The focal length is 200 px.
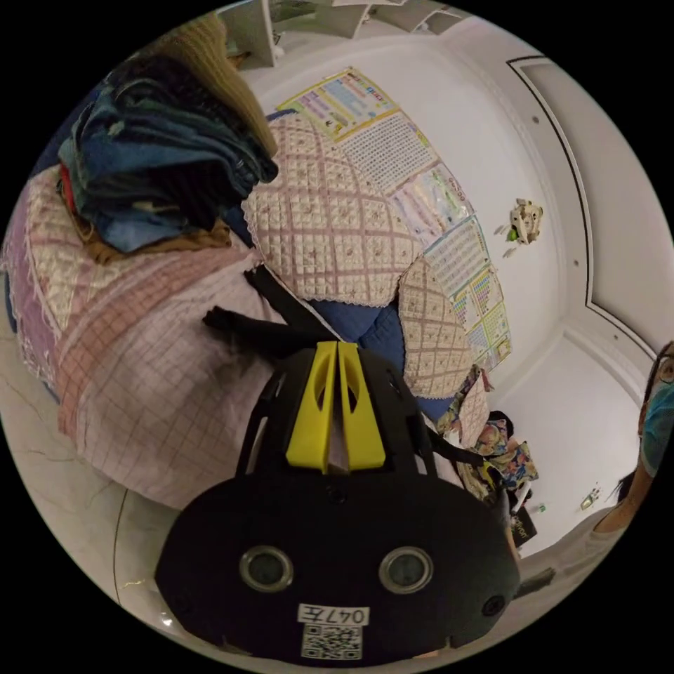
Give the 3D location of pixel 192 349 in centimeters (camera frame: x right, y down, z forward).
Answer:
(-25.8, 1.3, 29.2)

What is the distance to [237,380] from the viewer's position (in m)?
0.345

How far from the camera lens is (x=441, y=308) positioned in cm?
138.2

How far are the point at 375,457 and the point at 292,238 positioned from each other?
97.6cm

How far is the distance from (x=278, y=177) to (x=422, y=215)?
52.01 inches

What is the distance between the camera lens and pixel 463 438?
6.495 ft

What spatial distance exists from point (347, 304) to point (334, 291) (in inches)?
4.31

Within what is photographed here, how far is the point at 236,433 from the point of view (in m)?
0.286

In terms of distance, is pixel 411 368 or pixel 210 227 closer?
pixel 210 227

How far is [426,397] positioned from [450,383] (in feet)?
1.074

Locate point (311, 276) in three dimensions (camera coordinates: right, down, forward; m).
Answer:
(-0.134, -0.328, 0.944)

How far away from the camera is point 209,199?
0.339 m

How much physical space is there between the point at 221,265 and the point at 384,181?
153.3 centimetres

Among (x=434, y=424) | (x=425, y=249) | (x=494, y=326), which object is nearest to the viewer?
(x=425, y=249)

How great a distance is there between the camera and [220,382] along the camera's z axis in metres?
0.309

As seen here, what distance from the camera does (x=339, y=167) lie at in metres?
0.855

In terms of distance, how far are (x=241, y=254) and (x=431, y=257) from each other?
1656 millimetres

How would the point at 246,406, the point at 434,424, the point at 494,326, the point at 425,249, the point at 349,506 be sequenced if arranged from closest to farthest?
the point at 349,506, the point at 246,406, the point at 425,249, the point at 434,424, the point at 494,326

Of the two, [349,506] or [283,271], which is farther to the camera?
[283,271]

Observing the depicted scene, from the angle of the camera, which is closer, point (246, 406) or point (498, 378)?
point (246, 406)

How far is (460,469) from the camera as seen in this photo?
1.323 m

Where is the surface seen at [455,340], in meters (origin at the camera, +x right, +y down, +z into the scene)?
(1.004, -0.020, 1.529)

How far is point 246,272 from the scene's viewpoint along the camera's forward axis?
61.8cm
